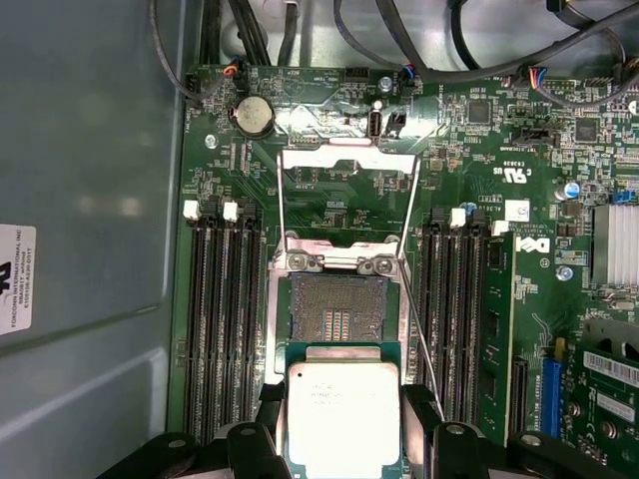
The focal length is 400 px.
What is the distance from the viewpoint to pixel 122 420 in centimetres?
18.0

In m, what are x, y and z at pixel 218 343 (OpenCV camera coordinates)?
(-0.055, 0.054, 0.214)

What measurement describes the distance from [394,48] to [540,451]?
0.707 feet

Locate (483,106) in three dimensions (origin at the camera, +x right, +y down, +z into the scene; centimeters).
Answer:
(9.0, -7.6, 21.5)

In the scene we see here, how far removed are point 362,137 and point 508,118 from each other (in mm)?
80

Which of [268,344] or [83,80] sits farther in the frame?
[268,344]

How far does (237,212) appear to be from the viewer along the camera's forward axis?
0.663 ft

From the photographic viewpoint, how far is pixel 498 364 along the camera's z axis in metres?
0.187

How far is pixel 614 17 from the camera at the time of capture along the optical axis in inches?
7.70

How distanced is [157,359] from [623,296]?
25.3cm

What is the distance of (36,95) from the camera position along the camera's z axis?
0.372ft

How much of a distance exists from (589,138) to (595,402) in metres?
0.136

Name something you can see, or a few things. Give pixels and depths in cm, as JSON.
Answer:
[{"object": "cpu", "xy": [343, 399], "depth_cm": 14.7}, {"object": "bare socket", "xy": [335, 315], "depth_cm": 21.0}]

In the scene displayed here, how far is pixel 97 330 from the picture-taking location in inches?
5.99

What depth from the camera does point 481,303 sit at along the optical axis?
210 mm

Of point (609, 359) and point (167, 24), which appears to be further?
point (167, 24)

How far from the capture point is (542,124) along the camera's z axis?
0.211 m

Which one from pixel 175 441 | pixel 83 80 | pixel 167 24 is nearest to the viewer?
pixel 175 441
